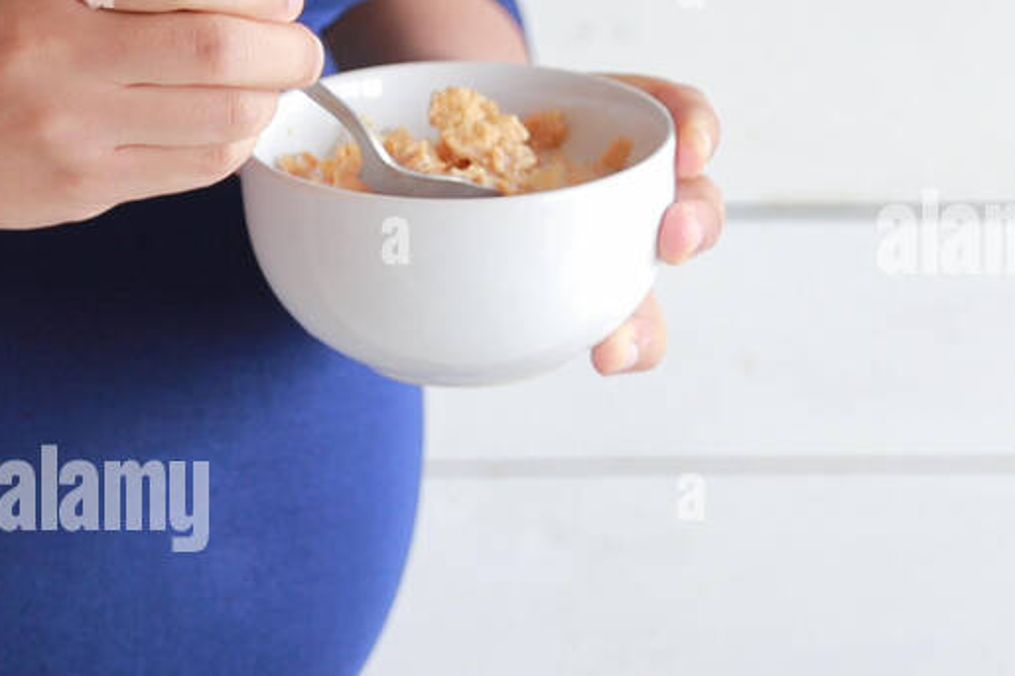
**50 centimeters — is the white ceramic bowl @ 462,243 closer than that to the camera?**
Nope.

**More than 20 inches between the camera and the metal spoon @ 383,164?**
Yep.

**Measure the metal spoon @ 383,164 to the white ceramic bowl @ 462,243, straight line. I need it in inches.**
2.9 inches.

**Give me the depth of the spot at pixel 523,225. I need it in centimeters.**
104.4 centimeters.

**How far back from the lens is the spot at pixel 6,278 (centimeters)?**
117.9 centimeters.

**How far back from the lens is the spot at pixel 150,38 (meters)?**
1.006 meters.

